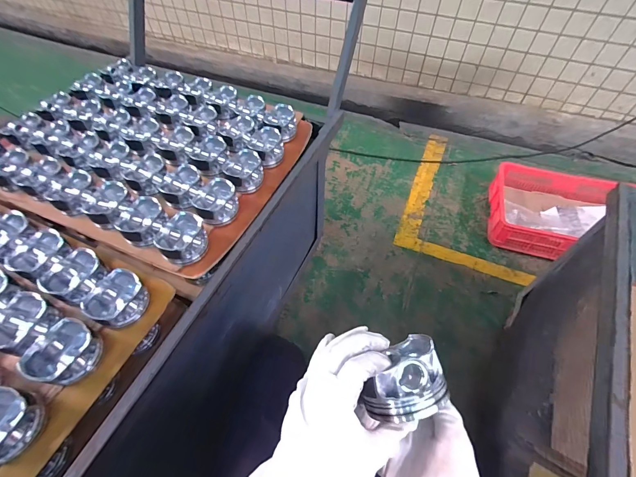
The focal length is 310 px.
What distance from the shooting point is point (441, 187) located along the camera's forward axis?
1.58 metres

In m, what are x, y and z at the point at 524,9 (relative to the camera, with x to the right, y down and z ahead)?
(0.989, -1.099, 1.467)

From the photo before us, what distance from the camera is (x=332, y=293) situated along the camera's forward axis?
125.7cm

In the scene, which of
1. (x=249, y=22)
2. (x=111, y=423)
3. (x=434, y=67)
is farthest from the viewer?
(x=249, y=22)

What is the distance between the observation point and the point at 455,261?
1.34m

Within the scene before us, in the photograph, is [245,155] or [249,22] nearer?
[245,155]

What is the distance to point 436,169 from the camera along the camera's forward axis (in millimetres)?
1641

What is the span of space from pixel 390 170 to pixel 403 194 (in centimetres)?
17.8

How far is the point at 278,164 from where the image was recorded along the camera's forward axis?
70.2 cm

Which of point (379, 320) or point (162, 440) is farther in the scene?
point (379, 320)

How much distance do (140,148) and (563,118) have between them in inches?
81.76

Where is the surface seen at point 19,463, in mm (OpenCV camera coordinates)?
(-366, 276, 375)

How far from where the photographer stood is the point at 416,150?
1.72 metres

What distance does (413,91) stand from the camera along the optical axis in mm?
1953

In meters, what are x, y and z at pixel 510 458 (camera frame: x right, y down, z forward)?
(0.380, 0.435, 0.605)

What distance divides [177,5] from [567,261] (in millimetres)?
2666

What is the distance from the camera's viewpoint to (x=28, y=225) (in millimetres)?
537

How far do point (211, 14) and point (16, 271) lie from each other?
2.25m

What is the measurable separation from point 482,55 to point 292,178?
1.66 meters

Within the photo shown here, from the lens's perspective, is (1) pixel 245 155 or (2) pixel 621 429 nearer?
(2) pixel 621 429

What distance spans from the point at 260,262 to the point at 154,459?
394mm

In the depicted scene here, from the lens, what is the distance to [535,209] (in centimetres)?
143.7

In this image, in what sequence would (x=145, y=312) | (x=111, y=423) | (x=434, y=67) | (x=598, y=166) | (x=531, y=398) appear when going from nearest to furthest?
(x=111, y=423) < (x=145, y=312) < (x=531, y=398) < (x=598, y=166) < (x=434, y=67)
